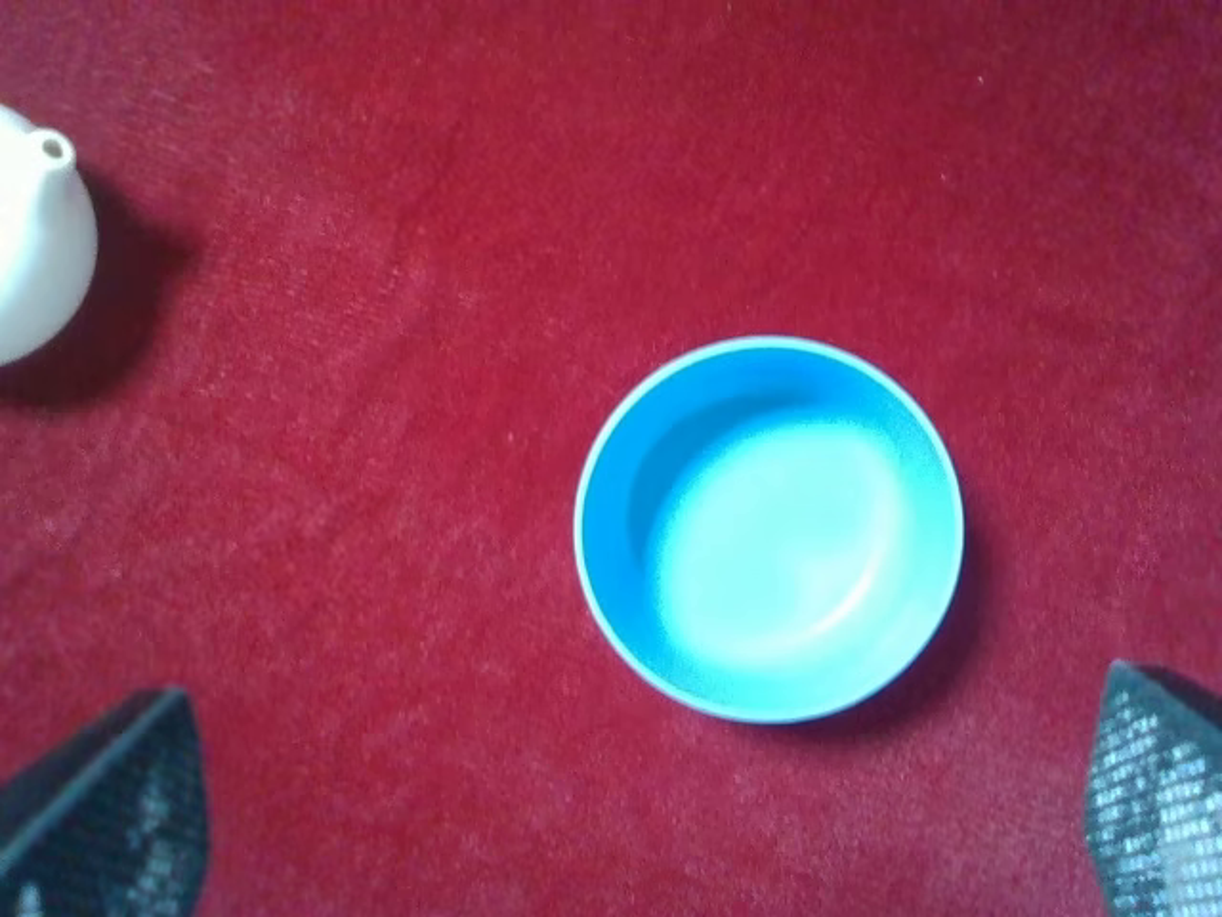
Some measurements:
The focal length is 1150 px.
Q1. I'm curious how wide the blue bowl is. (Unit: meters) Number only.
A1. 0.115

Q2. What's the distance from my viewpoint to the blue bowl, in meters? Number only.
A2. 0.391

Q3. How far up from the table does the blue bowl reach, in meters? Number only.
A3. 0.052

